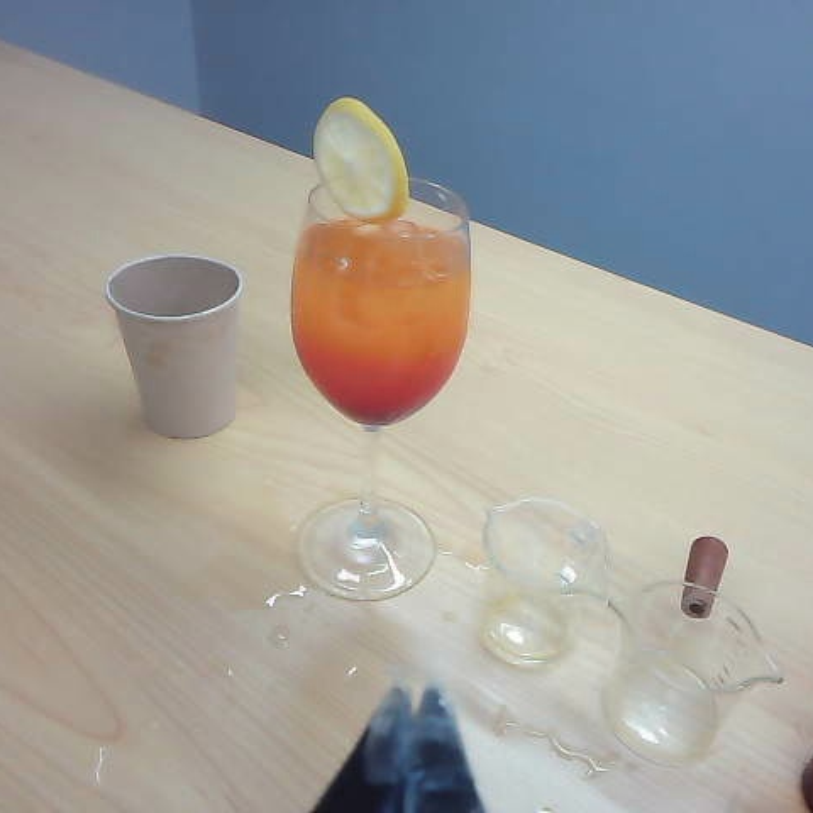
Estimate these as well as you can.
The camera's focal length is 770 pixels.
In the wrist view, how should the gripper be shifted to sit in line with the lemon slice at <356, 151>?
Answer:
2.0 in left and 0.1 in up to line up with the lemon slice at <356, 151>.
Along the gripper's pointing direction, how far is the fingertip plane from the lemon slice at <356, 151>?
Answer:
Close to 10.5 in.
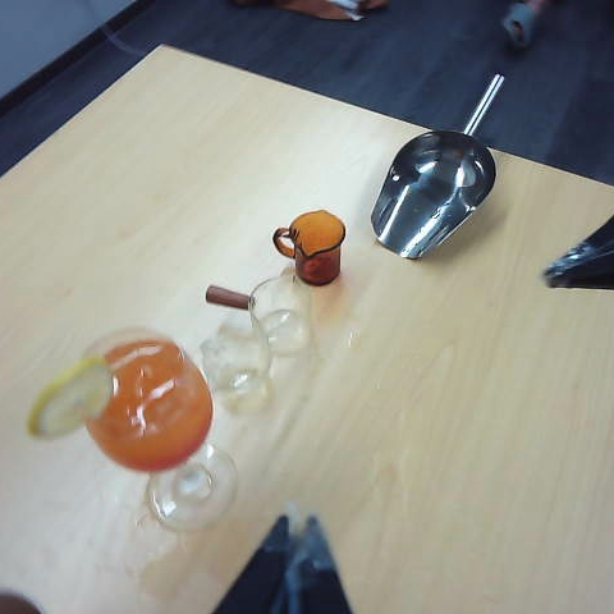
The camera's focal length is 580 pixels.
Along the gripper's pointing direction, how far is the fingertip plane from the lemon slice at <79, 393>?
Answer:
Close to 7.8 in.
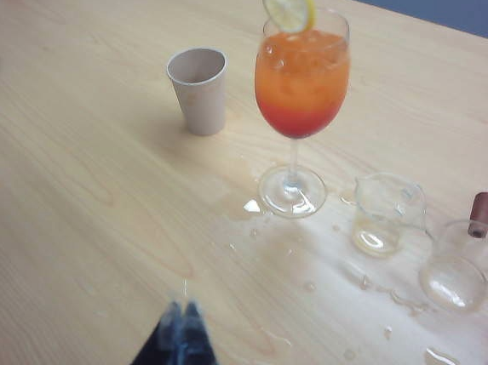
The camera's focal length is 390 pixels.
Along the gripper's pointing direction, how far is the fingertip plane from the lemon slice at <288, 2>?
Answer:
Close to 10.4 in.
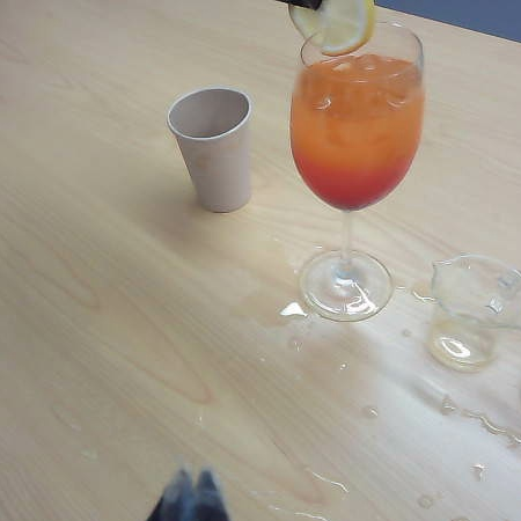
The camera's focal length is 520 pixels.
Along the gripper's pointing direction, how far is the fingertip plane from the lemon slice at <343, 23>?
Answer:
Close to 10.3 in.
